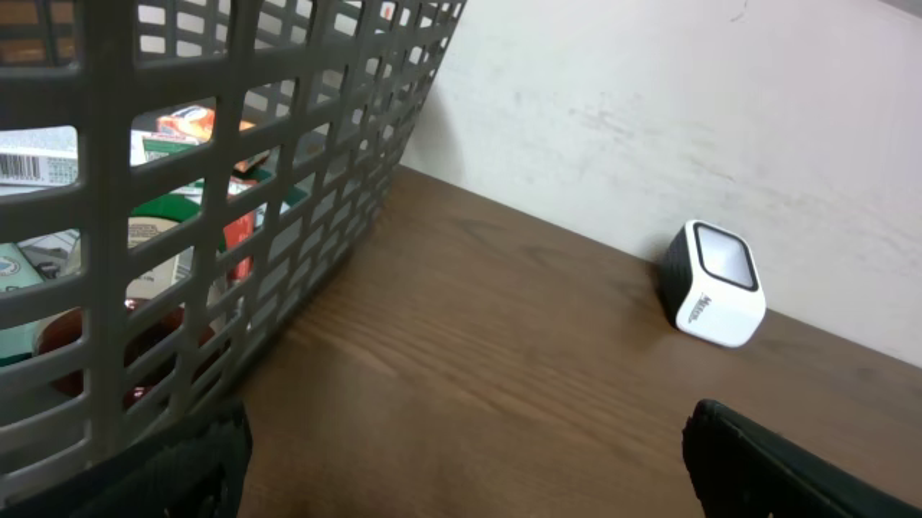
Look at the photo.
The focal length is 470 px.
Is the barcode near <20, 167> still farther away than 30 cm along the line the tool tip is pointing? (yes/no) No.
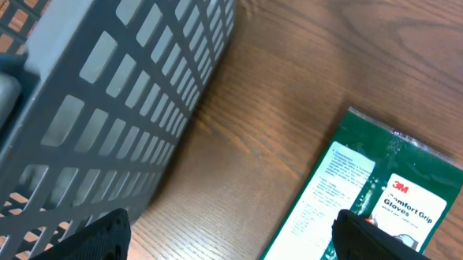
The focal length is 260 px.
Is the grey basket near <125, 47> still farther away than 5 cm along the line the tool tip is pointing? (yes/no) Yes.
